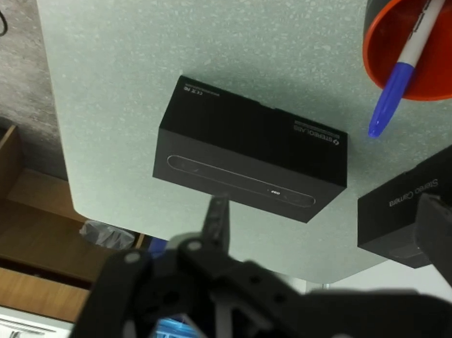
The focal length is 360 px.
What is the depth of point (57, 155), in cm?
218.3
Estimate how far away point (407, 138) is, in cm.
40.9
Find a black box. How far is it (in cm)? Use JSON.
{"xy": [243, 151], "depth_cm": 35.9}
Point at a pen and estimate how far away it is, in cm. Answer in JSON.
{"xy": [398, 80], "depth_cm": 23.1}
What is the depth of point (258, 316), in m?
0.081
